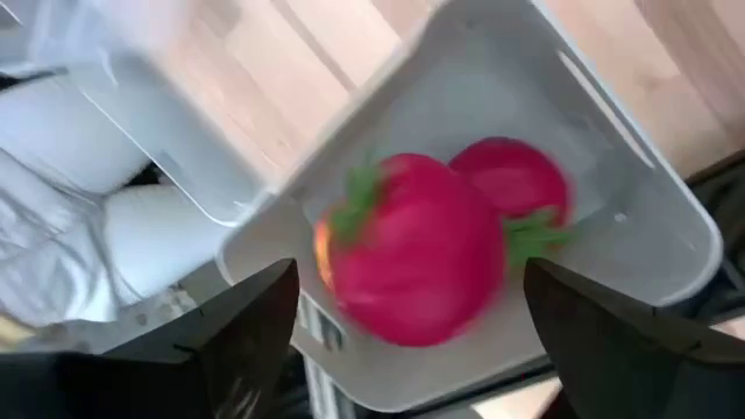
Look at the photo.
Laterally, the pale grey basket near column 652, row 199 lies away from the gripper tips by 11.6 centimeters right.
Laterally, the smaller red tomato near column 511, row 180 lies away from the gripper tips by 5.4 centimeters right.
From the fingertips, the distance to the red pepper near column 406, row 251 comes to 3.9 centimeters.
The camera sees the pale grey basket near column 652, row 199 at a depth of 17.1 centimeters.
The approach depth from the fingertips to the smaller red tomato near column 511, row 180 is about 8.1 centimeters.
